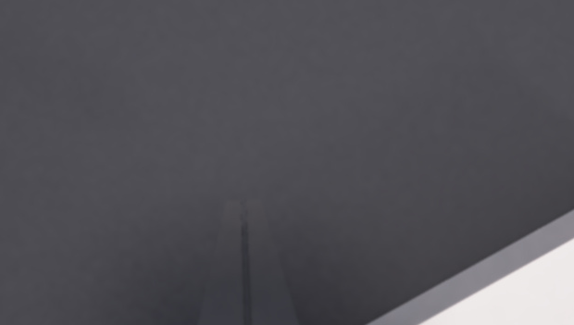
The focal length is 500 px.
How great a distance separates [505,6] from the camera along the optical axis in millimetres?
139

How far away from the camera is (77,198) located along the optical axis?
0.132 m

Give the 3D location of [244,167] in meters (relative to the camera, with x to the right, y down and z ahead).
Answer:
(-0.011, 0.001, 0.133)

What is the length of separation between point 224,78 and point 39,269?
71mm

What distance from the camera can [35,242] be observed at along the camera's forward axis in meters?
0.130

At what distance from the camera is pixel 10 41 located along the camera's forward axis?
138 millimetres

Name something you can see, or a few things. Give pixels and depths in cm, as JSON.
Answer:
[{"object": "block", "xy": [527, 302], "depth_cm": 10.5}]

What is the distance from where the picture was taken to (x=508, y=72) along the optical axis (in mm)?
136

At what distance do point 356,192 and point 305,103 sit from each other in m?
0.027

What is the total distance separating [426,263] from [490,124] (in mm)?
39

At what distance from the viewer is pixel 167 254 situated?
130mm

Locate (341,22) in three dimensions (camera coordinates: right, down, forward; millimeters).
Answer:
(15, -38, 138)

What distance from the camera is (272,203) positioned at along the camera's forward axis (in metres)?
0.131

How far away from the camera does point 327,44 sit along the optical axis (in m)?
0.137

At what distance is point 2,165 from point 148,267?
0.050 meters
